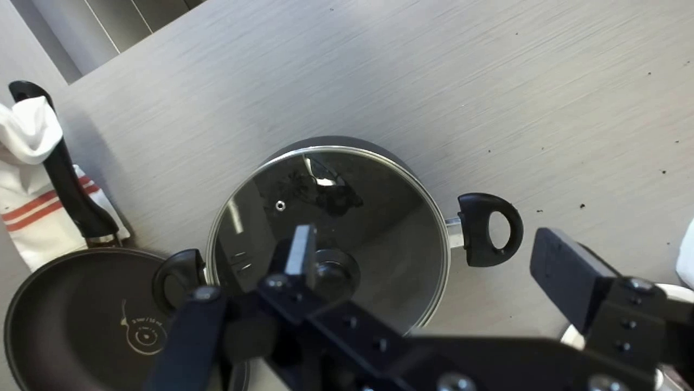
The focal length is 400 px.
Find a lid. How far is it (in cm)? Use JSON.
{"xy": [340, 189], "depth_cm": 39.2}
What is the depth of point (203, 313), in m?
0.100
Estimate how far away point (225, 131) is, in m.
0.481
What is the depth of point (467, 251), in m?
0.422
